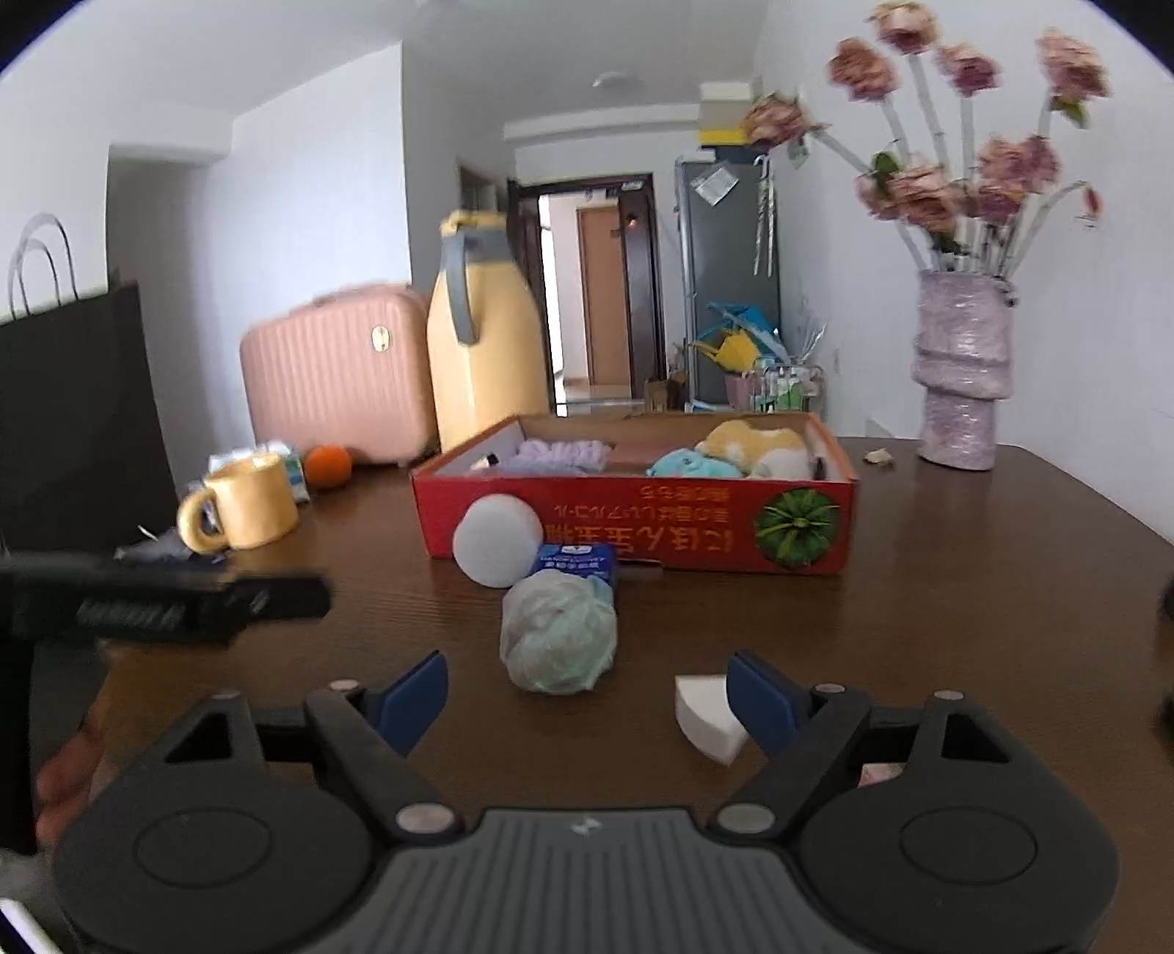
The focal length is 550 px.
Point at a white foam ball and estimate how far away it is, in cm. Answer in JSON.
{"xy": [494, 540], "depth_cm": 36.6}
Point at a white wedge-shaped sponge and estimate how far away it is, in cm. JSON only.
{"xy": [700, 715], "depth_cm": 22.6}
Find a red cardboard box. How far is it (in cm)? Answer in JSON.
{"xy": [659, 523], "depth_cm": 37.4}
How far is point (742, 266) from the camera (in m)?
2.81
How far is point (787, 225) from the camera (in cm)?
240.4
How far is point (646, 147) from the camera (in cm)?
393.9
